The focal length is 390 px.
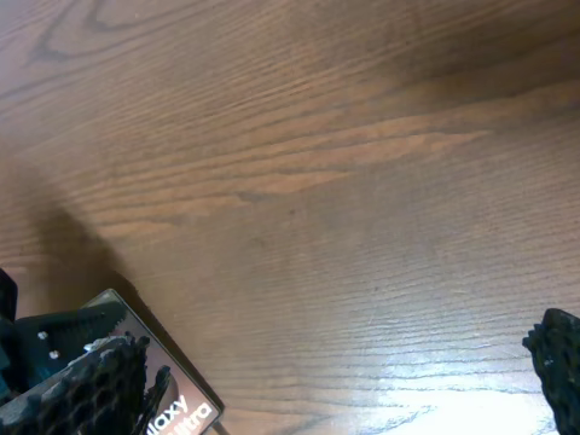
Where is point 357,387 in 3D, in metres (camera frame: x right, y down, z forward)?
(0.051, 0.128, 0.293)

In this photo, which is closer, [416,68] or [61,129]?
[416,68]

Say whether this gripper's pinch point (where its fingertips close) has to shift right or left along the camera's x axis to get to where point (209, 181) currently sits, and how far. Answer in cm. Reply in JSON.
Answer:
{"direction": "left", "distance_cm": 8.0}

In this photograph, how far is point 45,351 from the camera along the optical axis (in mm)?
336

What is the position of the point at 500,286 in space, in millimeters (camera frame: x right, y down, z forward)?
(141, 47, 251)

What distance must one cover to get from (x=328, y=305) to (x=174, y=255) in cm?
15.8

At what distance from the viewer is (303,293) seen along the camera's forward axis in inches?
12.46

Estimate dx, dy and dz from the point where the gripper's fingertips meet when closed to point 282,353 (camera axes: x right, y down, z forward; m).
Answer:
(-0.014, 0.077, 0.228)

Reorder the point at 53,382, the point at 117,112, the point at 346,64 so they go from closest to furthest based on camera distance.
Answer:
the point at 53,382
the point at 346,64
the point at 117,112

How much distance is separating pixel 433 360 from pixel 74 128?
1.414 feet

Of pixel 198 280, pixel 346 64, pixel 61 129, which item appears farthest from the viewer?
pixel 61 129

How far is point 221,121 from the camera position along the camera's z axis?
0.360 metres

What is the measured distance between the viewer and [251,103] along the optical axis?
0.347 metres

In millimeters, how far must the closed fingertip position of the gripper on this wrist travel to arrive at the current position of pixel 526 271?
210

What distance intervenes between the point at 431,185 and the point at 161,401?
29.8cm

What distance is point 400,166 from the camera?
285 millimetres

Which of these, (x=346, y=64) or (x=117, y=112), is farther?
(x=117, y=112)

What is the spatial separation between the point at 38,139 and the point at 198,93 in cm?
23.1

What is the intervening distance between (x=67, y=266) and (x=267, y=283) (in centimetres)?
24.9

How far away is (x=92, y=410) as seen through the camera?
8.0 cm

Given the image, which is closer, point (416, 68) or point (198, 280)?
point (416, 68)

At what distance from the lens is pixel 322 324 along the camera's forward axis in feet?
1.011

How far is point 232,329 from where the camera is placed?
0.346 metres

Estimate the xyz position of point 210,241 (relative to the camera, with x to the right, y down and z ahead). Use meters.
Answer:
(-0.070, 0.021, 0.360)

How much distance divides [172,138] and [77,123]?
0.136 metres

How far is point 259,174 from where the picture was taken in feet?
1.118

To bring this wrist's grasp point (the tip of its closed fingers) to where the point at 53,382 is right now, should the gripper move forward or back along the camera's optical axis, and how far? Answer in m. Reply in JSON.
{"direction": "back", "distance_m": 0.018}
